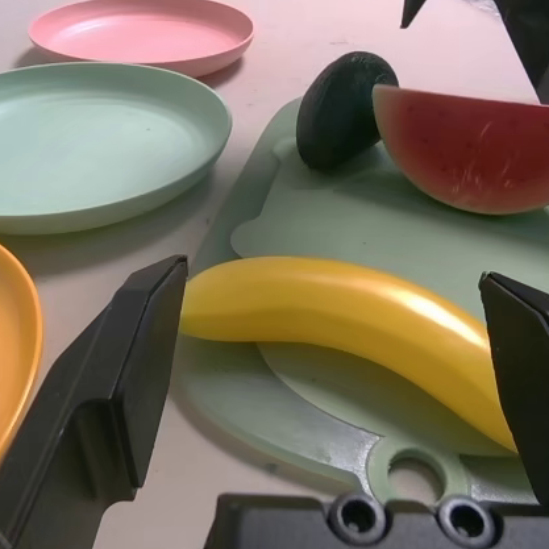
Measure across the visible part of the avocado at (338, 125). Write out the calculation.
True size ~ 7.4 cm
Endpoints: (323, 170), (364, 52)
Size in pixels = sqrt((364 - 323)**2 + (170 - 52)**2) = 125 px
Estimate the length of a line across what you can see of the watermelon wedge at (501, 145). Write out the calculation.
True size ~ 6.0 cm
Endpoints: (494, 214), (506, 101)
Size in pixels = sqrt((506 - 494)**2 + (214 - 101)**2) = 114 px
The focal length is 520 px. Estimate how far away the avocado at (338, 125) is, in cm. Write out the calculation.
Distance = focal length * true size / size in pixels = 520 * 7.4 / 125 = 30.8 cm
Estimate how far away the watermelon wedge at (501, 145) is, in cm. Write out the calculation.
Distance = focal length * true size / size in pixels = 520 * 6.0 / 114 = 27.4 cm
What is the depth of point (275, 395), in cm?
18.9
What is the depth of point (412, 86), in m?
0.448
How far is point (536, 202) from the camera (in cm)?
27.6
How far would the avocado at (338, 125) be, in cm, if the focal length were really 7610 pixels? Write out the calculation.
Distance = focal length * true size / size in pixels = 7610 * 7.4 / 125 = 450.5 cm
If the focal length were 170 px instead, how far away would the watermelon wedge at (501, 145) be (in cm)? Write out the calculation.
Distance = focal length * true size / size in pixels = 170 * 6.0 / 114 = 8.9 cm
